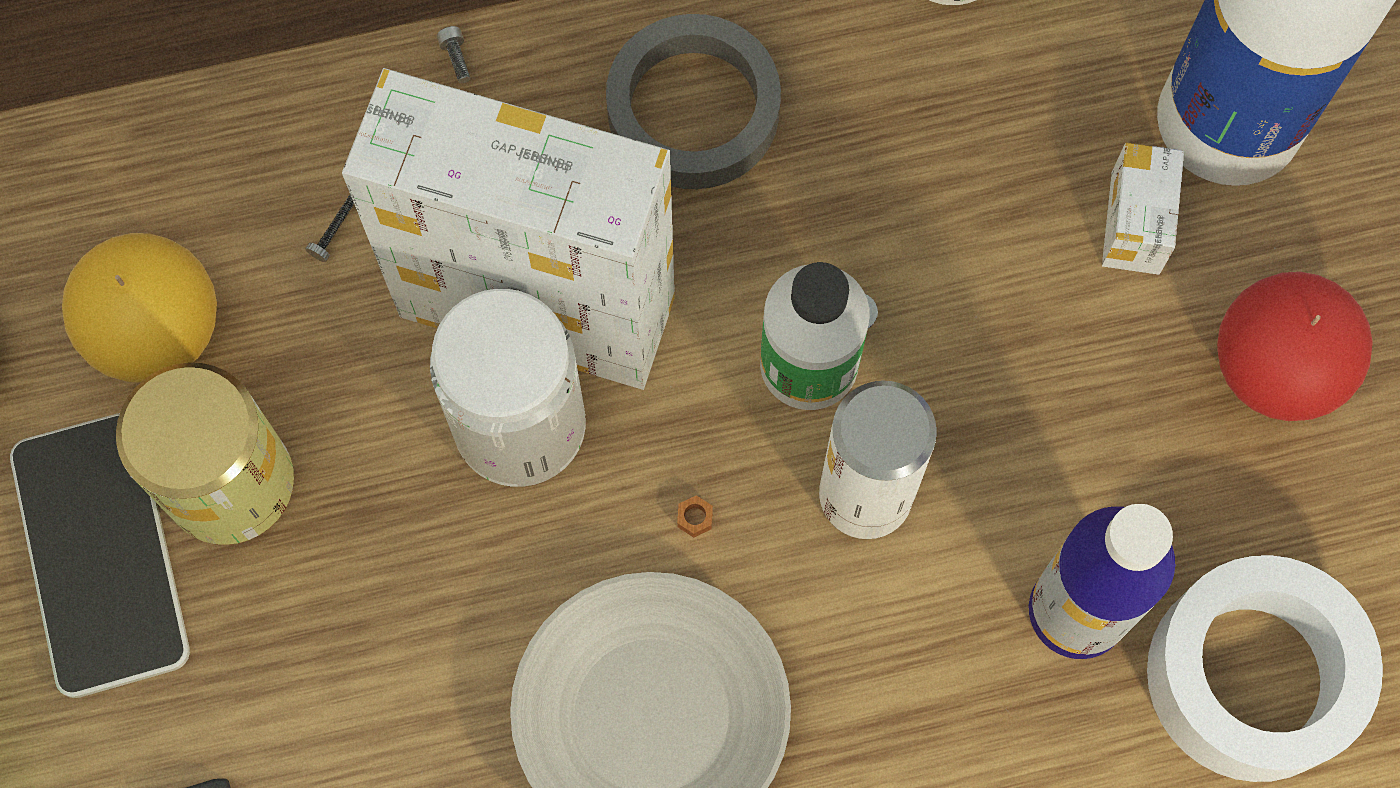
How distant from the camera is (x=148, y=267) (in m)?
1.161

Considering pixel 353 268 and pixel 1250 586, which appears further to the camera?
pixel 353 268

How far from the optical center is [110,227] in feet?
4.100

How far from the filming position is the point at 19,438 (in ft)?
3.971

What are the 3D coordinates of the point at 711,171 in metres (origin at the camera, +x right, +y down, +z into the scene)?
(0.007, -0.130, 1.235)

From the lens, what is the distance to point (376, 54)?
50.55 inches

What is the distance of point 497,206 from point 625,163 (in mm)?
66

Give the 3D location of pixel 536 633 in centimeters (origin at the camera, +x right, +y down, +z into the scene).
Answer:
(-8.9, 13.0, 115.1)

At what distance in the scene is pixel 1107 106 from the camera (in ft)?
4.178

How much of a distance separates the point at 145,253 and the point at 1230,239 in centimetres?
62.4

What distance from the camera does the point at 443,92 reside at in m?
1.044

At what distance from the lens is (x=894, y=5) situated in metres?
1.294

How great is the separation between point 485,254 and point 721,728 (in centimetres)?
29.2

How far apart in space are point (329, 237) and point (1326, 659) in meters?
0.613

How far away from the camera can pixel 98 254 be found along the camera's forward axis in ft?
3.833

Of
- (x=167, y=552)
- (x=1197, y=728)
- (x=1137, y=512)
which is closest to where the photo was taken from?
(x=1137, y=512)

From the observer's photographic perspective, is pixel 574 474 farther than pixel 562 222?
Yes
